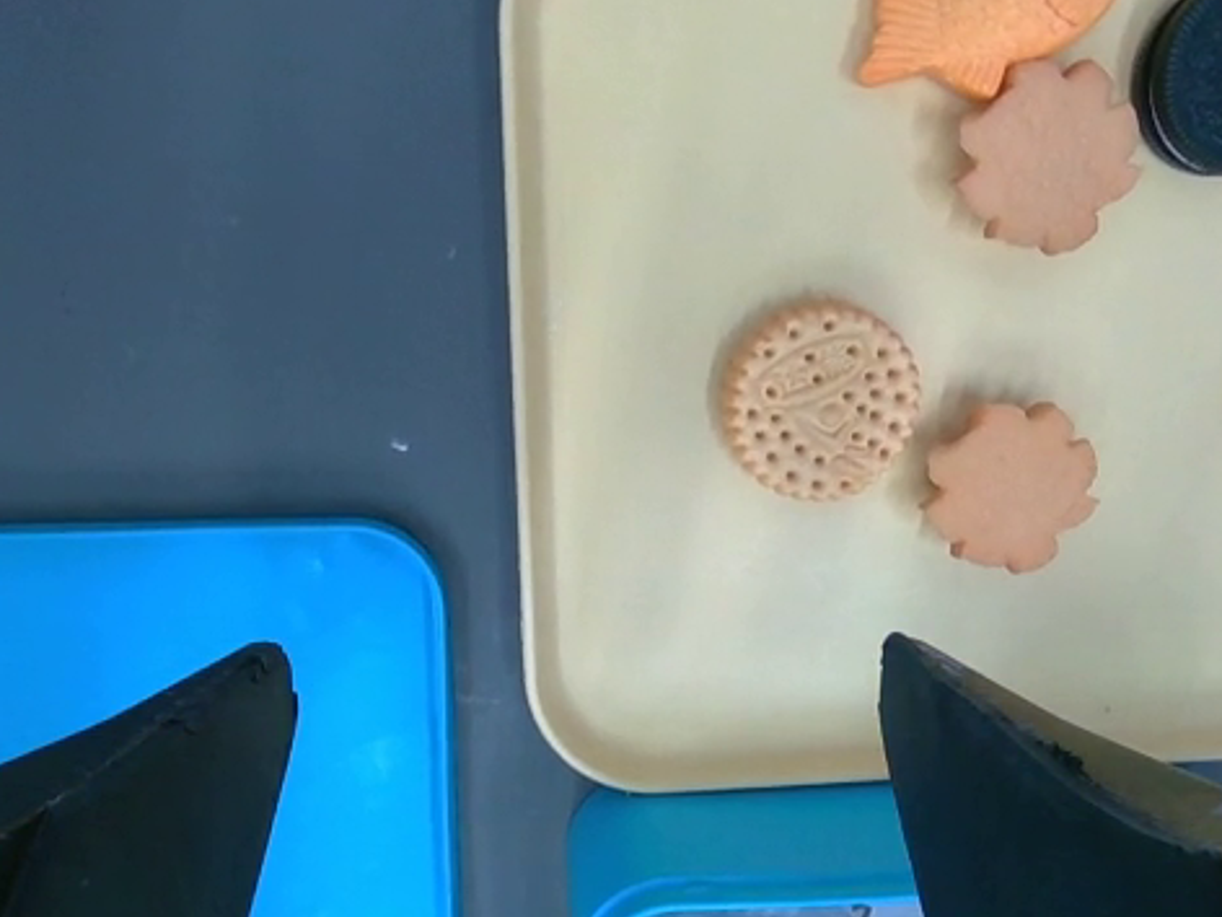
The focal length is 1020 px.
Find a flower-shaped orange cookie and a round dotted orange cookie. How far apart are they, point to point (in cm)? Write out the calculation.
Flower-shaped orange cookie: pixel (1013, 480), depth ~ 25.1 cm
Round dotted orange cookie: pixel (816, 397), depth ~ 24.6 cm
Difference across the image ~ 5.4 cm
Depth difference = 25.1 - 24.6 = 0.5 cm
Distance = sqrt(difference across the image**2 + depth difference**2) = sqrt(5.4**2 + 0.5**2) = 5.4 cm
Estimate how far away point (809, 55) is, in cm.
23.7
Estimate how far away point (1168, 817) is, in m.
0.082
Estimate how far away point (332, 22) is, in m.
0.230
